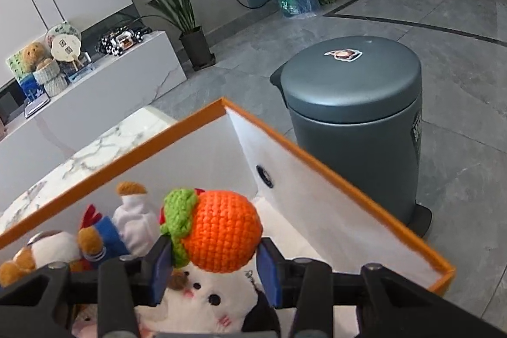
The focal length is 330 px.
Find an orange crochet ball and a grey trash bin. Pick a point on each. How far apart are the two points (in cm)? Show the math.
Orange crochet ball: pixel (223, 238), depth ≈ 12.9 cm
Grey trash bin: pixel (351, 93), depth ≈ 43.2 cm
Offset across the image ≈ 23.4 cm
Depth offset = 43.2 - 12.9 = 30.3 cm
Distance = √(offset across the image² + depth offset²) = √(23.4² + 30.3²) = 38.3 cm
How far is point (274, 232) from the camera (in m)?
0.291
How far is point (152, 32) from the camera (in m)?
1.636
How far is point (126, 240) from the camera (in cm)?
19.3
